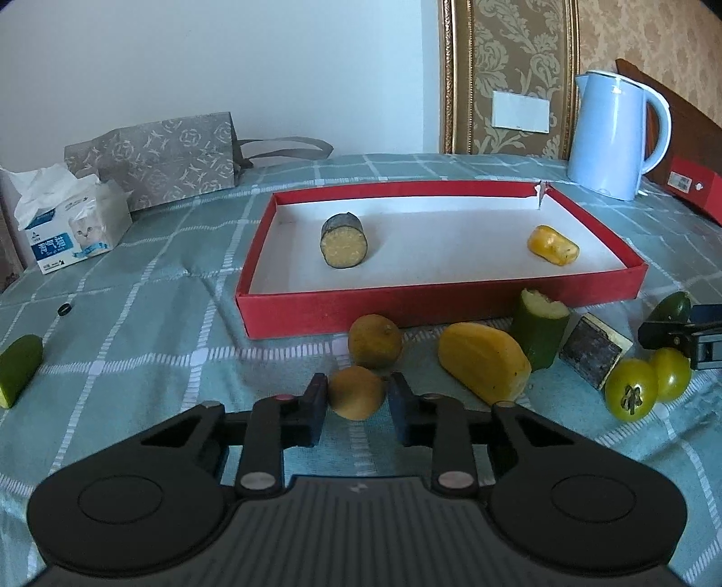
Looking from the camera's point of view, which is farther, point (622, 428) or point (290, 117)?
point (290, 117)

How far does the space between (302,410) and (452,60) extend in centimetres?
73.9

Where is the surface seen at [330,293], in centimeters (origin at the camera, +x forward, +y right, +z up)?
(18.7, -1.5, 0.4)

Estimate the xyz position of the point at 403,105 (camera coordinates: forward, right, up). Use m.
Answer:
(0.699, 0.107, 0.462)

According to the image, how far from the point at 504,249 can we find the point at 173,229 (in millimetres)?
371

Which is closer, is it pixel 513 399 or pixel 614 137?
pixel 513 399

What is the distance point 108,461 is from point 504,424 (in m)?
0.100

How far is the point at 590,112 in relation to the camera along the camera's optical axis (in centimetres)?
42.8

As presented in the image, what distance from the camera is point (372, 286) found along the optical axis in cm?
24.6

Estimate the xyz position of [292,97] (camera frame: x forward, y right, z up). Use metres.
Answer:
(0.648, -0.147, 0.455)

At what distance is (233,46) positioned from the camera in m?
0.549

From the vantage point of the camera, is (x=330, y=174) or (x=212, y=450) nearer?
(x=212, y=450)

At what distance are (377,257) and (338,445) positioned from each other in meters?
0.171

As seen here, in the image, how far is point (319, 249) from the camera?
293mm

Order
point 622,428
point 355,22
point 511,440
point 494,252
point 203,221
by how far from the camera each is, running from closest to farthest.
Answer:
point 511,440
point 622,428
point 494,252
point 203,221
point 355,22

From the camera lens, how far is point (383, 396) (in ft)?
0.486

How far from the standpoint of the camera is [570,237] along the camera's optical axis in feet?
0.994

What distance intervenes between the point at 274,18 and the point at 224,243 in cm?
60.0

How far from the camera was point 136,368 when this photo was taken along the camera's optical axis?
0.184m

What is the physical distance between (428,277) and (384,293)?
78mm

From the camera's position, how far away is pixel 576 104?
63.4 cm

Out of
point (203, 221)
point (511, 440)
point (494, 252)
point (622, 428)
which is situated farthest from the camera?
point (203, 221)

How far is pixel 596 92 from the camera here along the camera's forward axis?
1.306ft
